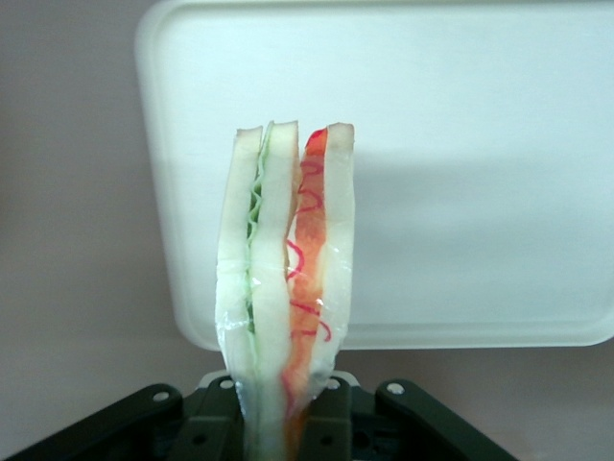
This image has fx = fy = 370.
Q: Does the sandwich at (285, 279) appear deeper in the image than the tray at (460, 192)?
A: no
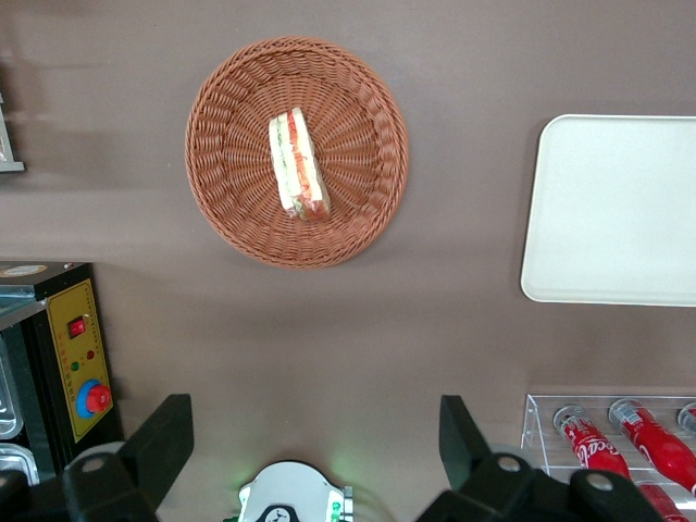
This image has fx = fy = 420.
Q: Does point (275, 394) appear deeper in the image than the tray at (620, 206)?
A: yes
